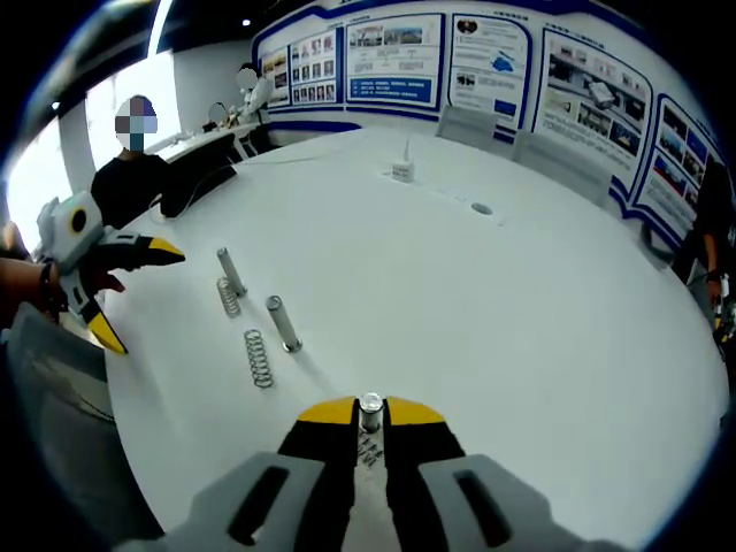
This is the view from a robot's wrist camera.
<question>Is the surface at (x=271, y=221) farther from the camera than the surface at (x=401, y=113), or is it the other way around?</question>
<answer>Looks like the surface at (x=401, y=113).</answer>
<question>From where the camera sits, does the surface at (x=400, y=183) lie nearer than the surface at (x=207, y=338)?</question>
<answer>No.</answer>
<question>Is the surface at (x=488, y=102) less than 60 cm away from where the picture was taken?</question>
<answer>No.</answer>
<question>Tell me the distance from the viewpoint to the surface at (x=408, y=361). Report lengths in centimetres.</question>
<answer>It's about 18.9 cm away.</answer>
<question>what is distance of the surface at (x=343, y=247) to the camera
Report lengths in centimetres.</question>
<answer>Somewhere near 29.2 cm.</answer>
